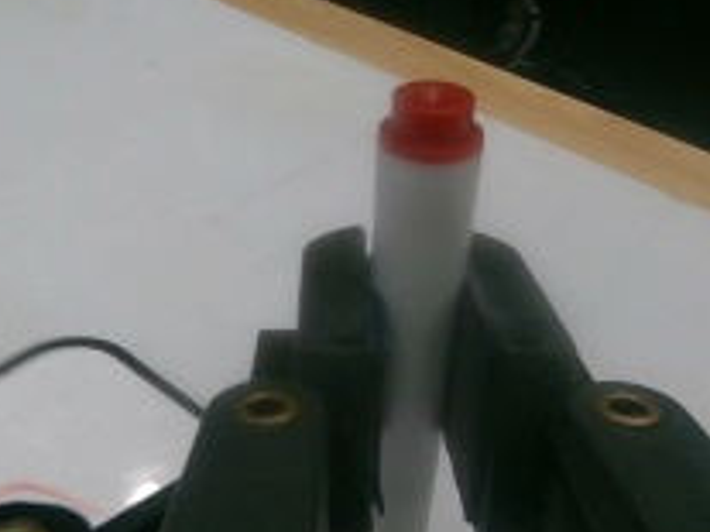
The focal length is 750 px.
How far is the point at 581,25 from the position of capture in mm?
1766

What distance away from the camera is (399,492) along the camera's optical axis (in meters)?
0.098

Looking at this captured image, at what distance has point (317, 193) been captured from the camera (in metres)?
0.283

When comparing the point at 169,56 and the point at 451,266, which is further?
the point at 169,56

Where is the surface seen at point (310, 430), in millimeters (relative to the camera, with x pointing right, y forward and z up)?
(-4, 67, -15)

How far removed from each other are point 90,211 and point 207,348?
79 millimetres

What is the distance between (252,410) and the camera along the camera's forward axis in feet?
0.233

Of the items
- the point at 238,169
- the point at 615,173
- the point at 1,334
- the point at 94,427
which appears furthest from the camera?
the point at 615,173

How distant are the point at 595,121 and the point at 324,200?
0.641ft

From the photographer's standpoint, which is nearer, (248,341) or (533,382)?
(533,382)

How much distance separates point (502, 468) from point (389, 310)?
22mm

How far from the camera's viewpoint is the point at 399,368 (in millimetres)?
91

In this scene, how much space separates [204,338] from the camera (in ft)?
0.710

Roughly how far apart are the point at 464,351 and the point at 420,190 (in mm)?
19

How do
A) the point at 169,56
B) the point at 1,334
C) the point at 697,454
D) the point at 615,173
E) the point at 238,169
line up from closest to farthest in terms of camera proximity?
the point at 697,454 < the point at 1,334 < the point at 238,169 < the point at 615,173 < the point at 169,56

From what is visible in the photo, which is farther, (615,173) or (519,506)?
(615,173)

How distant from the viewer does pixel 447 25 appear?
4.652 ft

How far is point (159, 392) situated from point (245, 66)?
0.697ft

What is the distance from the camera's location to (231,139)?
1.007 feet

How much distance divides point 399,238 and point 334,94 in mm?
277

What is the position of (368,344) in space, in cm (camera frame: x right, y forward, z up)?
(0.1, 7.7, -0.8)

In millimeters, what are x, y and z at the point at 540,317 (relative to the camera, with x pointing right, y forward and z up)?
(20, 80, -6)

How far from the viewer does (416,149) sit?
80 millimetres
